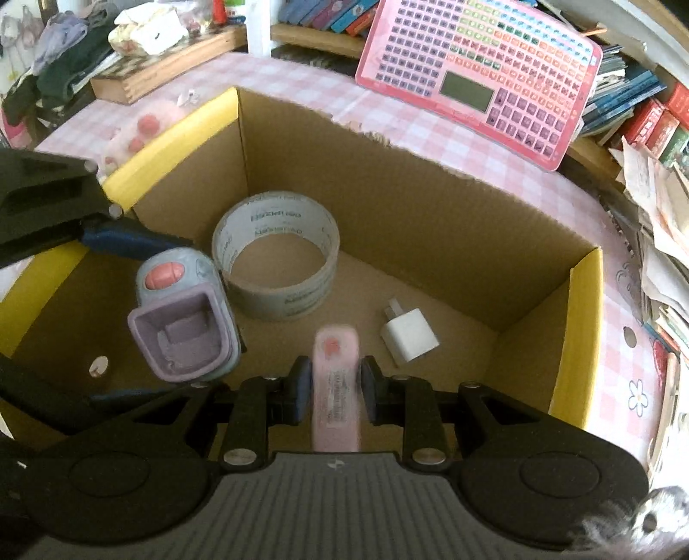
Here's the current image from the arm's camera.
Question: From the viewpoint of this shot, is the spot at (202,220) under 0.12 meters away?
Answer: no

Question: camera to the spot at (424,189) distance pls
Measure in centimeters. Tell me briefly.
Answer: Relative to the camera, the spot at (424,189) sits at a depth of 16.4 centimeters.

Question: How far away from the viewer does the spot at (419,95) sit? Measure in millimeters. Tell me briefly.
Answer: The camera sees the spot at (419,95) at a depth of 376 millimeters.

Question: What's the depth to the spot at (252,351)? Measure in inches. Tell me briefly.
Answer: From the viewpoint of this photo, the spot at (252,351) is 8.2 inches away.

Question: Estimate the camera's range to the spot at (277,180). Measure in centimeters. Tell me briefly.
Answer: The range from the camera to the spot at (277,180) is 22.0 centimeters.

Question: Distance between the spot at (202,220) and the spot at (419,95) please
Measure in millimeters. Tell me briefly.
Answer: Measured point to point, the spot at (202,220) and the spot at (419,95) are 345 millimeters apart.

